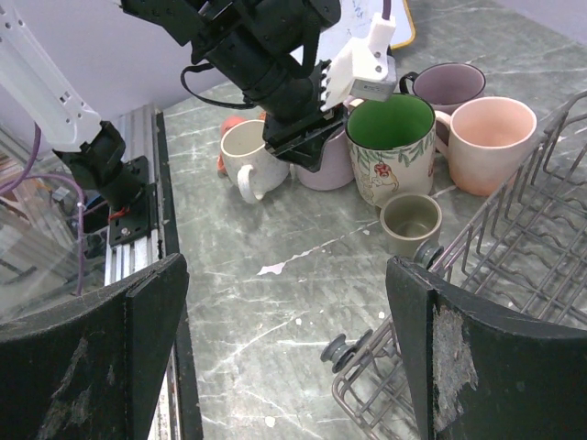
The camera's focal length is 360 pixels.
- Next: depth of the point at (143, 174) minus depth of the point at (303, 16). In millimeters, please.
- 368 millimetres
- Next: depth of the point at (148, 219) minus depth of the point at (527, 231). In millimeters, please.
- 179 millimetres
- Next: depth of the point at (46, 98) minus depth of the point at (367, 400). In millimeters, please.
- 103 millimetres
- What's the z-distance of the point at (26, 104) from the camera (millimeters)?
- 452 millimetres
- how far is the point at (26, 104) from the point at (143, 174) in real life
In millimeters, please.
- 223 millimetres
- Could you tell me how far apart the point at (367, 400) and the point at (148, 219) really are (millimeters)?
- 426 millimetres
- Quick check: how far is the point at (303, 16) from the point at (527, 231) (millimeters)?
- 331 millimetres
